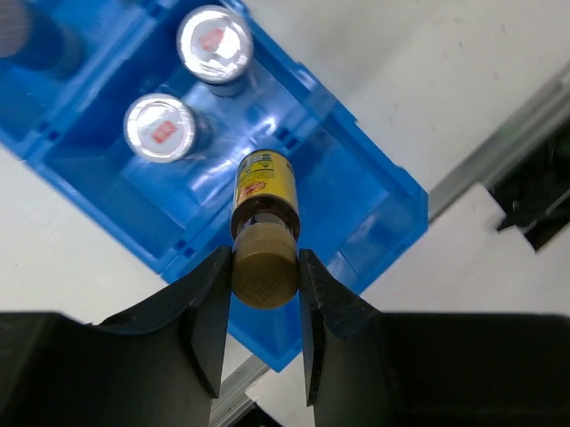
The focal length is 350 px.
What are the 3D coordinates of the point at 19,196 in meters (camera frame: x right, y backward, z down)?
(-0.307, -0.410, -0.025)

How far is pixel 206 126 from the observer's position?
37.1 cm

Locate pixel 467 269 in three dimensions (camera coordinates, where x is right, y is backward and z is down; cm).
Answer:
(24.4, -44.9, 6.7)

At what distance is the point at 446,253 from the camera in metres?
0.44

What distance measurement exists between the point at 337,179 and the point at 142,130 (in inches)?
8.75

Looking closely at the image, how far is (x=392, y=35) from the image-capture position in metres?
0.39

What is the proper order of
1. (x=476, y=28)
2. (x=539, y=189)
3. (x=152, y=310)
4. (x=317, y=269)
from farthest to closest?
1. (x=539, y=189)
2. (x=476, y=28)
3. (x=317, y=269)
4. (x=152, y=310)

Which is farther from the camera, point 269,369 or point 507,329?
point 269,369

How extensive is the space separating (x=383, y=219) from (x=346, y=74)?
17.1 cm

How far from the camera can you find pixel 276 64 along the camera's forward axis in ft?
1.17

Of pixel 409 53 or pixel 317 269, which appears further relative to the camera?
pixel 409 53

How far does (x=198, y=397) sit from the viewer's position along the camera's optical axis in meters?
0.09

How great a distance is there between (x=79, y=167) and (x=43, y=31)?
0.404 feet

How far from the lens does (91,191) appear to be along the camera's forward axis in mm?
321

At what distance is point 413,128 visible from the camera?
1.357 ft

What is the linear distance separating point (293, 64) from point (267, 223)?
0.25 metres

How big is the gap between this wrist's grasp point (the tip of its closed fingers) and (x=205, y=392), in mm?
66

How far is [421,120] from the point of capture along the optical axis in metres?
0.41

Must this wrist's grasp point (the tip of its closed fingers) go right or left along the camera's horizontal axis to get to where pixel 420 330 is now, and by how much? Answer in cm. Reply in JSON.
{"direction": "right", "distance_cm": 1.9}

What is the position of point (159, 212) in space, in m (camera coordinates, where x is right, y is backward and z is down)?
(-0.138, -0.406, -0.006)

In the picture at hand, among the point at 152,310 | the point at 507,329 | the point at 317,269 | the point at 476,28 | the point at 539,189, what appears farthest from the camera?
the point at 539,189

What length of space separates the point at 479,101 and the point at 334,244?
0.792 ft

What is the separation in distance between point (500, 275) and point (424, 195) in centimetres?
19.1

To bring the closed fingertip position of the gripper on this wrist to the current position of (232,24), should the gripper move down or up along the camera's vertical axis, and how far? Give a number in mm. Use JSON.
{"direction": "up", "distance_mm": 180}

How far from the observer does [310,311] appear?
8.2 cm

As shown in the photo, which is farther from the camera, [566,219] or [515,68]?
[566,219]

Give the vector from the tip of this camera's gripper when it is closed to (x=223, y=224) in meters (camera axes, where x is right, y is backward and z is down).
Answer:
(-0.044, -0.164, -0.010)
